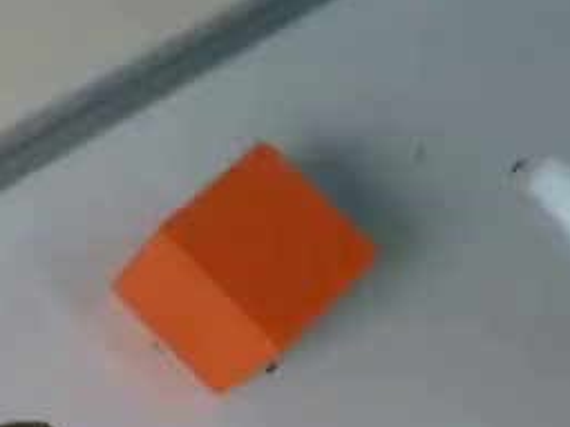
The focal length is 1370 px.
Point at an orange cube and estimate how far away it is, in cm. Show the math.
Pixel: (244, 267)
Opposite edges: (168, 344), (318, 191)
Span in pixels = sqrt((318 - 168)^2 + (344 - 191)^2) = 214 px
Physical span ≈ 6.7 cm
Distance = focal length * physical span / span in pixels = 1370 * 6.7 / 214 = 42.9 cm
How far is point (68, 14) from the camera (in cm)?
48.7
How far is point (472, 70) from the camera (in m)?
0.526
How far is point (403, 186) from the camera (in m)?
0.489
